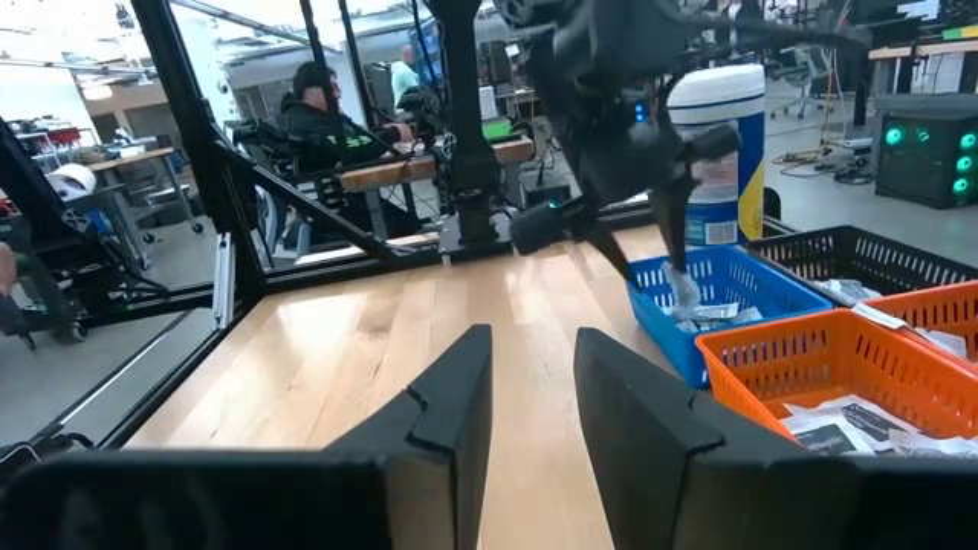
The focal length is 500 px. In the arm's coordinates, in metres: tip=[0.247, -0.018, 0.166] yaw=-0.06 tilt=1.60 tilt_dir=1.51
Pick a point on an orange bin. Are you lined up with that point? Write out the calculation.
Orange bin: pixel (806, 359)
Going straight down, the gripper lands: below the image
Gap right in the image ~ 0.199 m
Gap up in the image ~ 0.227 m
Image right, in the arm's axes = (cos(yaw), sin(yaw)) = (cos(-0.06), sin(-0.06)) = (0.998, -0.060)
Image up, in the arm's axes = (-sin(yaw), cos(yaw)) = (0.060, 0.998)
Move = gap right * image right + gap up * image up = 0.199 * (0.998, -0.060) + 0.227 * (0.060, 0.998) = (0.212, 0.215) m
Goal = tip + move = (0.247, -0.018) + (0.212, 0.215) = (0.459, 0.197) m
Length of the move = sqrt(0.212**2 + 0.215**2) = 0.302 m
Lined up (within 0.02 m)? 0.302 >= 0.02, so no
